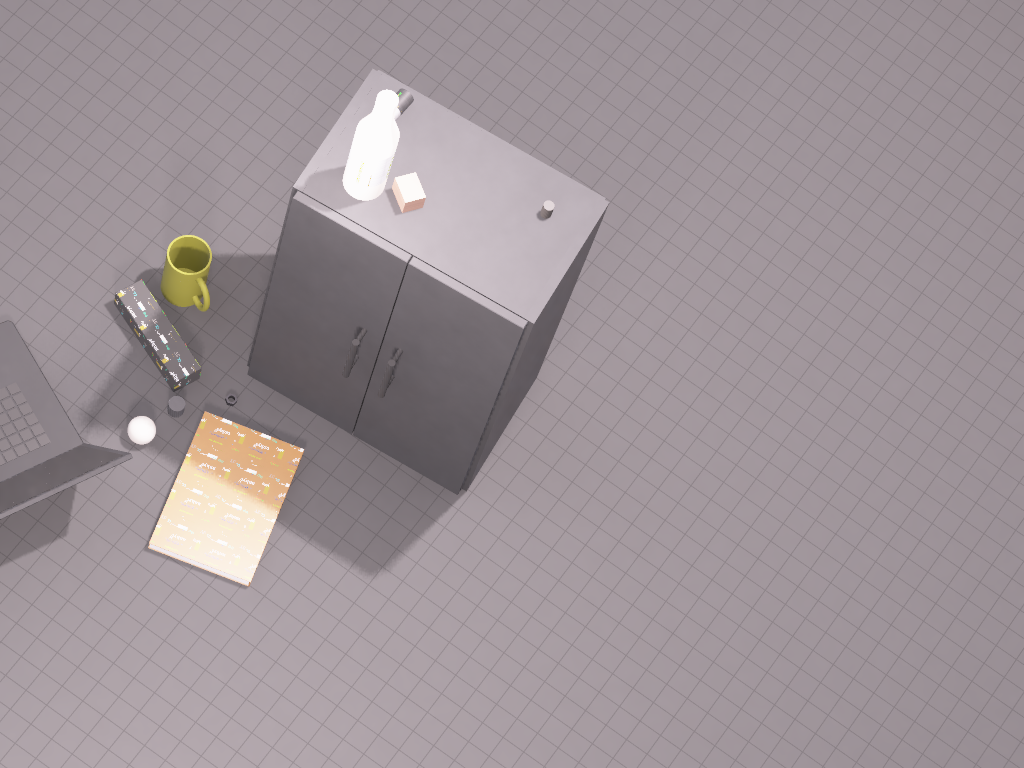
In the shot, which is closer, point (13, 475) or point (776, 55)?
point (13, 475)

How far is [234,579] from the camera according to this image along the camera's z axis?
5.595m

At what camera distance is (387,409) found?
560.7cm

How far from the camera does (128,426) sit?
222.21 inches

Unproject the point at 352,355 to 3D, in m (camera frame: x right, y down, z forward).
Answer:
(-0.231, -0.041, 5.447)

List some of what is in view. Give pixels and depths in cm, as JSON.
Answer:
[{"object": "bottle", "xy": [373, 149], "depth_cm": 513.3}, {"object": "mug", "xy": [187, 272], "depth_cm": 580.0}]

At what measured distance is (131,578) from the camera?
556.8 cm

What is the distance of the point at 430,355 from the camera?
212.92 inches

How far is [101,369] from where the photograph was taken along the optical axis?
570.8 centimetres

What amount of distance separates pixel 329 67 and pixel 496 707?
43.58 inches

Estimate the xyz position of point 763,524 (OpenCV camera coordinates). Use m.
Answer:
(0.387, 0.216, 5.790)

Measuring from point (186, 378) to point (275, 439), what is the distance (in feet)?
0.537

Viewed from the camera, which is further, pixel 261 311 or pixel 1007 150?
pixel 1007 150

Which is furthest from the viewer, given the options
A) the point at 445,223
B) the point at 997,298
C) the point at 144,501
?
the point at 997,298

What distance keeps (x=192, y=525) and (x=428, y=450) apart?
0.370 m

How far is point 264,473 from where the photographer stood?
566.0 cm

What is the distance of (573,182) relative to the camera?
17.488 feet

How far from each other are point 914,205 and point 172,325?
4.070 ft
